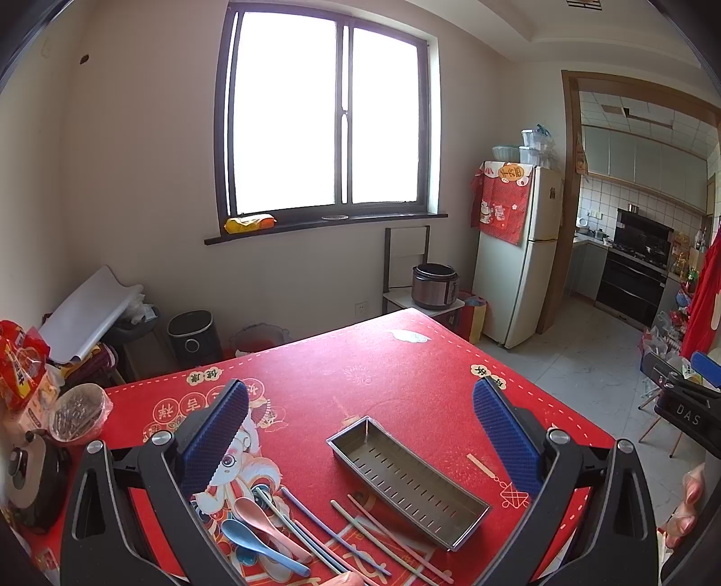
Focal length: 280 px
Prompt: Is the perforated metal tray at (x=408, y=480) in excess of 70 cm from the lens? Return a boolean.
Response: false

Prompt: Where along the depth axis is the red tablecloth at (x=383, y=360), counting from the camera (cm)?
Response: 69.9

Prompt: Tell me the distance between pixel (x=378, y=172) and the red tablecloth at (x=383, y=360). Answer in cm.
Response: 137.0

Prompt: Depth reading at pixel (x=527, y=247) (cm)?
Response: 156.9

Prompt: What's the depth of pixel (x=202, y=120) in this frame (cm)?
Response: 92.6

